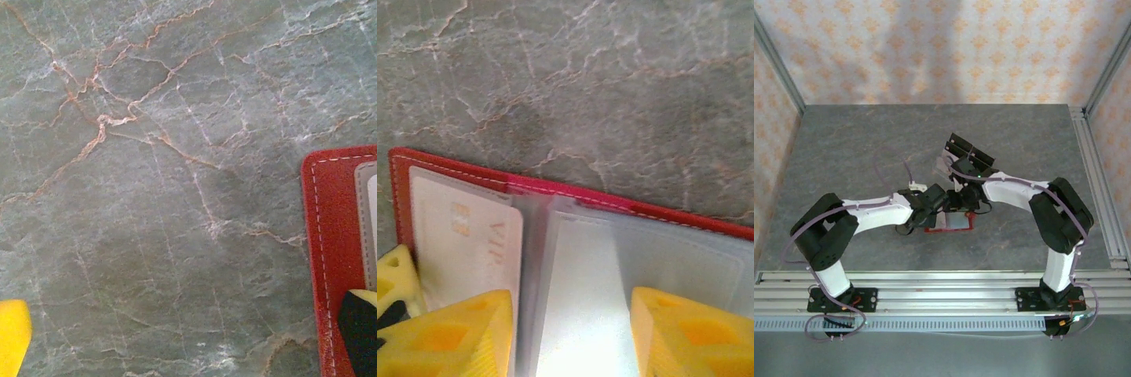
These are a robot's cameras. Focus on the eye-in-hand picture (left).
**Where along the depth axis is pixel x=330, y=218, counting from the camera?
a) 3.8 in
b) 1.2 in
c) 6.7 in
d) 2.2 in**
a

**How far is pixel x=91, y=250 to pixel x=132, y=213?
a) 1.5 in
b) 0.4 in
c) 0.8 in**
c

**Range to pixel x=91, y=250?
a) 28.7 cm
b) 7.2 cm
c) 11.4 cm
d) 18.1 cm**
c

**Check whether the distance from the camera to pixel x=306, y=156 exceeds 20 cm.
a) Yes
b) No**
b

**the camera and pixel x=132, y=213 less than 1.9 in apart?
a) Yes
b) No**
b

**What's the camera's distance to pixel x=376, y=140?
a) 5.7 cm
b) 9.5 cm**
b

